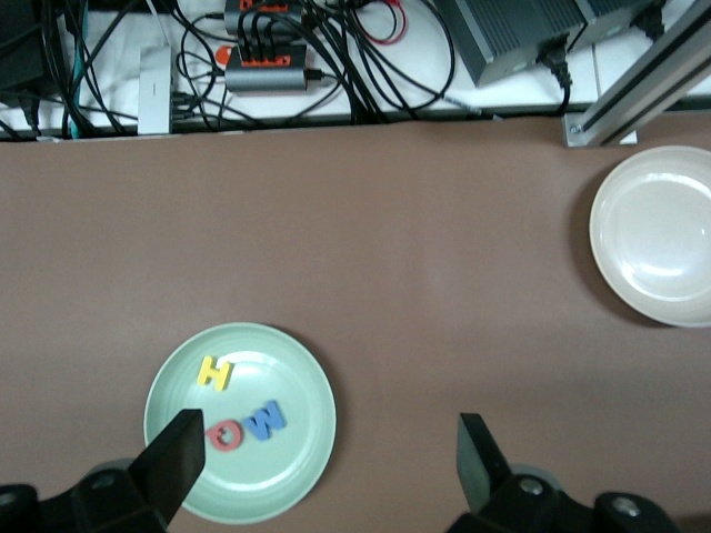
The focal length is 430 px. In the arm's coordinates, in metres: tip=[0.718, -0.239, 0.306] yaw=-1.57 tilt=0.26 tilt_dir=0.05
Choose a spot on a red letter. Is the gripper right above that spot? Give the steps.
Red letter: at (224, 436)
Spot straight below the gripper: (355, 376)
Error right in the image ≈ -0.141 m
Error up in the image ≈ -0.061 m
Image right, in the arm's axes = (cos(yaw), sin(yaw)) = (cos(-1.57), sin(-1.57)) = (0.001, -1.000)
Image up, in the arm's axes = (-sin(yaw), cos(yaw)) = (1.000, 0.001)
Move = error right × image right + error up × image up = -0.141 × (0.001, -1.000) + (-0.061) × (1.000, 0.001) = (-0.061, 0.141) m
Target = tip + move = (0.718, -0.239) + (-0.061, 0.141) = (0.657, -0.098) m
Length of the move = √((-0.061)² + 0.141²) = 0.154 m
Lined up (within 0.02 m)? 0.154 ≥ 0.02, so no
